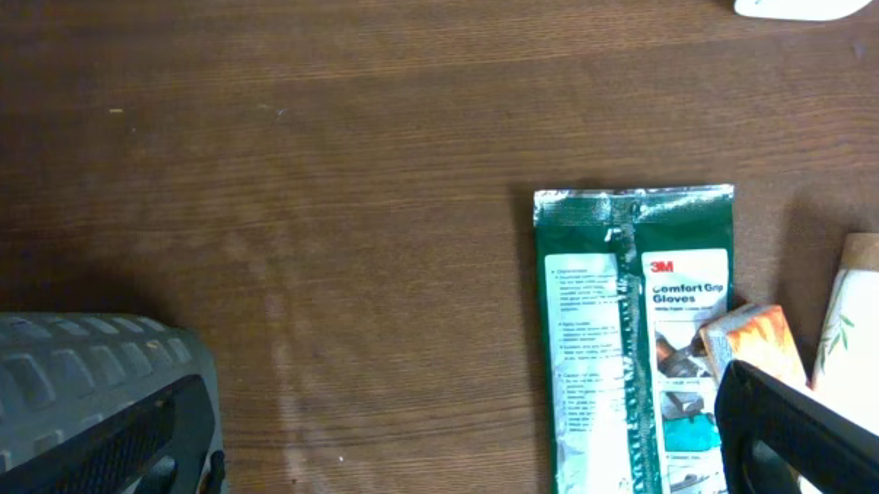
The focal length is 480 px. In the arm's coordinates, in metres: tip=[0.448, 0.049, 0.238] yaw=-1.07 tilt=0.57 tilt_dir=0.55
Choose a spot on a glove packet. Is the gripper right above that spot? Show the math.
Glove packet: at (634, 335)
Spot straight below the gripper: (463, 317)
Offset right in the picture ≈ 0.118 m
Offset up in the picture ≈ -0.011 m
Picture right, in the arm's axes = (cos(yaw), sin(yaw)) = (cos(-1.07), sin(-1.07)) = (0.480, -0.877)
Picture up, in the arm's axes = (-sin(yaw), cos(yaw)) = (0.877, 0.480)
Move = offset right × picture right + offset up × picture up = 0.118 × (0.480, -0.877) + (-0.011) × (0.877, 0.480) = (0.047, -0.109) m
New position = tip + move = (0.448, 0.049) + (0.047, -0.109) = (0.495, -0.060) m
Distance to move = √(0.047² + (-0.109)²) = 0.119 m
Lined up (within 0.02 m)? 0.119 ≥ 0.02, so no
